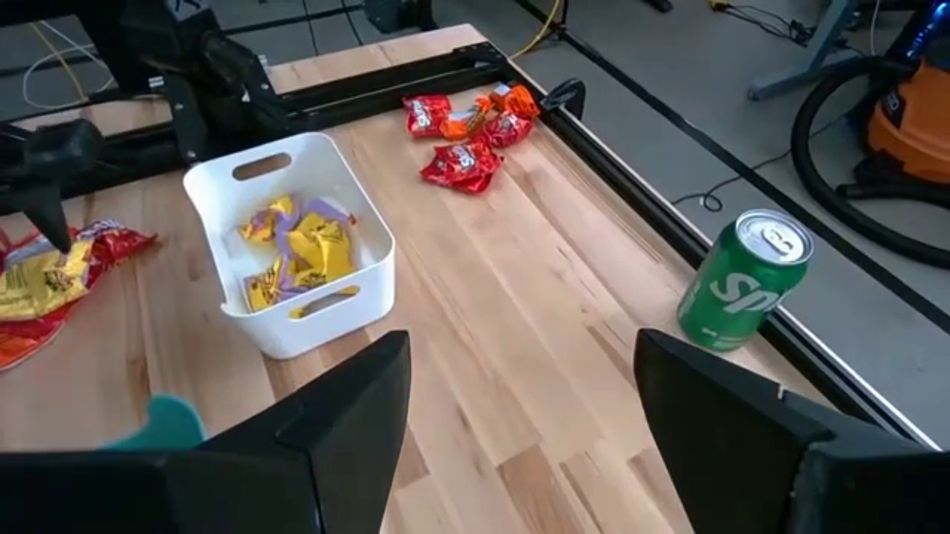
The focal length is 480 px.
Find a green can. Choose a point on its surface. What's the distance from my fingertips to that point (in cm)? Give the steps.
Where the fingertips would meet: pixel (530, 349), depth ≈ 10.9 cm
Green can: pixel (753, 267), depth ≈ 34.5 cm
Ahead = object depth - fingertip depth = 34.5 - 10.9 = 23.6 cm
Right of the fingertips ≈ 18.3 cm
Down from the fingertips ≈ -1.8 cm
Total distance = √(ahead² + right² + down²) = √(23.6² + 18.3² + (-1.8)²) = 29.9 cm
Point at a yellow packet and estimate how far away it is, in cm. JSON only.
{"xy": [45, 279], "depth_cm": 40.6}
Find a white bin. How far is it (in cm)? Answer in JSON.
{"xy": [229, 199], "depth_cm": 47.4}
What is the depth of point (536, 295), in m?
0.464
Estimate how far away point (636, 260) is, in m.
0.494
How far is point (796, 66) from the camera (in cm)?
248.0
